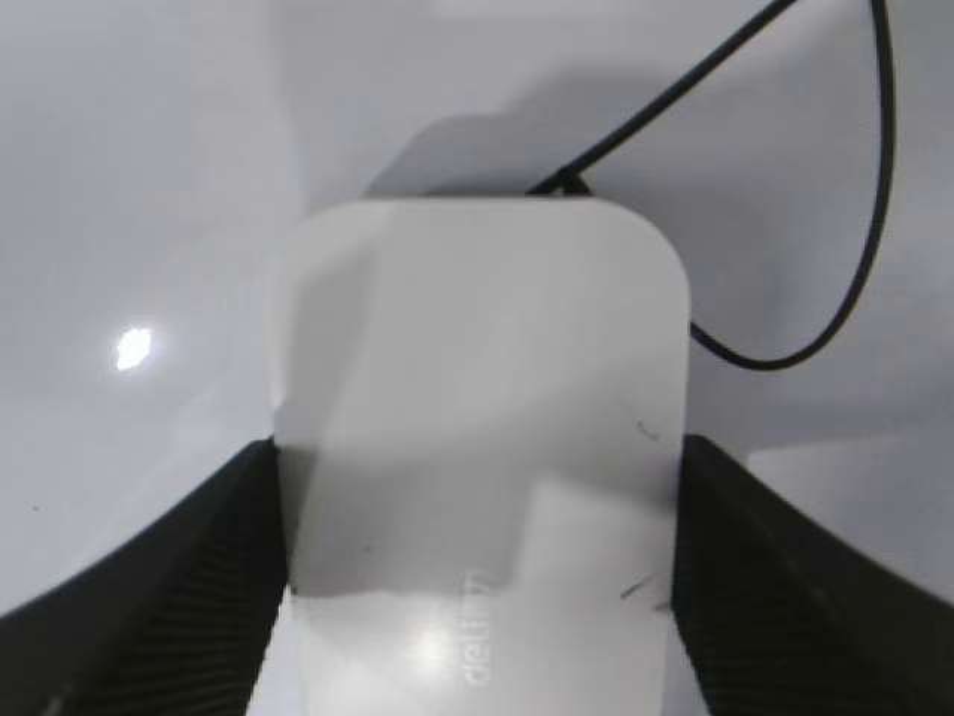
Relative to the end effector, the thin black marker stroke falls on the right.
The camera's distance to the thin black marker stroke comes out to 134 millimetres.
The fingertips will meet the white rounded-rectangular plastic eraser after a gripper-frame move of 2 millimetres right, 14 millimetres up and 7 millimetres back.
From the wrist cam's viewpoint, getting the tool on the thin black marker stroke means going up.
